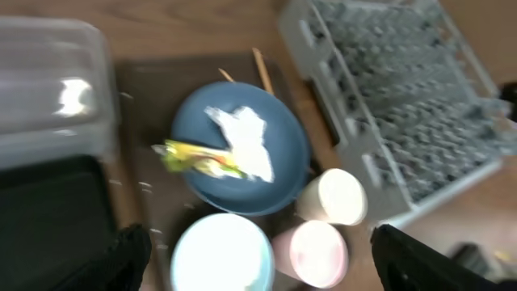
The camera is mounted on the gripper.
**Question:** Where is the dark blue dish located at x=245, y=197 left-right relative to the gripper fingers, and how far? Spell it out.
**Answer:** Two centimetres left

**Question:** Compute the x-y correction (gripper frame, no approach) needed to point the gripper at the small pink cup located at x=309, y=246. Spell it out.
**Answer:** Six centimetres right, eighteen centimetres down

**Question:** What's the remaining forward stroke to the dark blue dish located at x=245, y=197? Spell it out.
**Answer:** Twenty-four centimetres

